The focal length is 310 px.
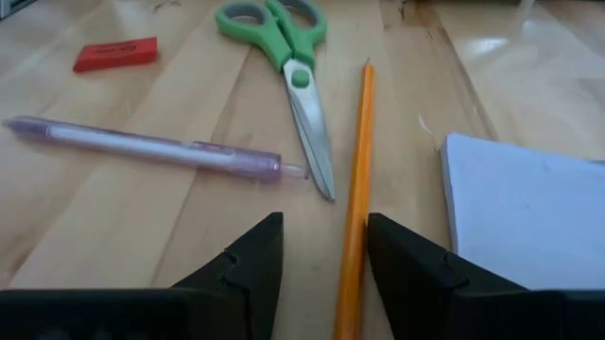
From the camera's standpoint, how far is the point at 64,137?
142mm

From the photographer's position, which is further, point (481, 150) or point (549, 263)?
point (481, 150)

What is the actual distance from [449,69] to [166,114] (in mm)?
169

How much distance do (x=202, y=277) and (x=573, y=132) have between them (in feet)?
0.60

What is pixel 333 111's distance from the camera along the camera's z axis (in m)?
0.16

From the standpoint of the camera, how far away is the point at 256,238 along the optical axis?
0.08m

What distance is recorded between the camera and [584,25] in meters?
0.23

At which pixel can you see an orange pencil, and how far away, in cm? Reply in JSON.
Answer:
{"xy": [358, 161], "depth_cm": 13.4}

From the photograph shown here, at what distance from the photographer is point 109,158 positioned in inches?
5.43

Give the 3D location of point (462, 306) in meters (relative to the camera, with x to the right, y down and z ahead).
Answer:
(0.029, 0.024, 0.055)

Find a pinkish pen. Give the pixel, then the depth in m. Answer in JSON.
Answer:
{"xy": [143, 145], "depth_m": 0.137}

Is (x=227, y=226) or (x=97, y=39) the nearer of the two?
(x=227, y=226)

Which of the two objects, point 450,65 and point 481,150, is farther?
point 450,65

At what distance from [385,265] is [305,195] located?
0.05 m

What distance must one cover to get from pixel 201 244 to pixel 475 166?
0.11 meters

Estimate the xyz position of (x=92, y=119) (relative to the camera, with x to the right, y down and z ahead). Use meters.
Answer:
(-0.107, -0.028, 0.156)

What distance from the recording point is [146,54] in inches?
7.58

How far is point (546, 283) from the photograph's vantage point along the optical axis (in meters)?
0.10

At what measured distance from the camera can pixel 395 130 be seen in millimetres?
151

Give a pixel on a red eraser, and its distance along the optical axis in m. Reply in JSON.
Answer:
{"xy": [116, 53], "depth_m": 0.191}
